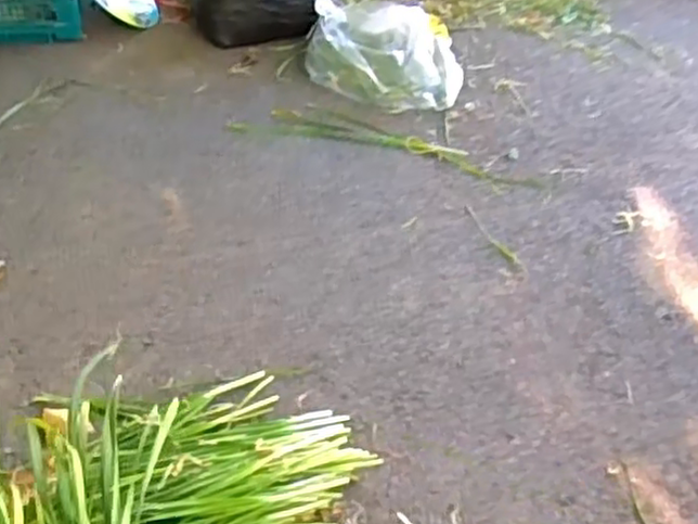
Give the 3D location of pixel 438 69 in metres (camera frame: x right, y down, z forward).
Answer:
(0.173, -0.371, 1.486)

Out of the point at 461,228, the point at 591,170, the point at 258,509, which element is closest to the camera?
the point at 258,509

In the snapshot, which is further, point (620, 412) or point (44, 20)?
point (44, 20)

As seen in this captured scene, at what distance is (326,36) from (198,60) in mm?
270

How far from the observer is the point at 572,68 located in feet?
5.285

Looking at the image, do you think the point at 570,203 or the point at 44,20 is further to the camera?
the point at 44,20

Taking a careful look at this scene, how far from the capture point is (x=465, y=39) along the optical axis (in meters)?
1.642

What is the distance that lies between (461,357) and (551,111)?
0.652m

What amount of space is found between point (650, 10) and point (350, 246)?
107.0 centimetres

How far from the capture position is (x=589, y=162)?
1.388 metres

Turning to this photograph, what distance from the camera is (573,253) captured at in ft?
4.033

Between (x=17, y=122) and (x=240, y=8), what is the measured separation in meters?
0.494

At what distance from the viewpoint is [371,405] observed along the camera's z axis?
3.297 ft

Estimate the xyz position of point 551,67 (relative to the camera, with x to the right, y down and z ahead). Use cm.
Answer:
(42.3, -40.7, 161.0)

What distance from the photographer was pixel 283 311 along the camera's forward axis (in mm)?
1098

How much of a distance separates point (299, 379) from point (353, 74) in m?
0.678

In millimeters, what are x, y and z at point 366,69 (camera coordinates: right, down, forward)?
(34, -366, 1467)

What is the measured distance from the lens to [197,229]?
1224 millimetres

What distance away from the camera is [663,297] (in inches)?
45.79

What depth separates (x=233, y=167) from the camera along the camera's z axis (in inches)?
51.38

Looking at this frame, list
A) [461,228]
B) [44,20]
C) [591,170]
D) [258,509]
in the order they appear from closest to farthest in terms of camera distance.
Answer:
[258,509], [461,228], [591,170], [44,20]

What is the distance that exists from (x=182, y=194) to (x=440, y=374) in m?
0.526
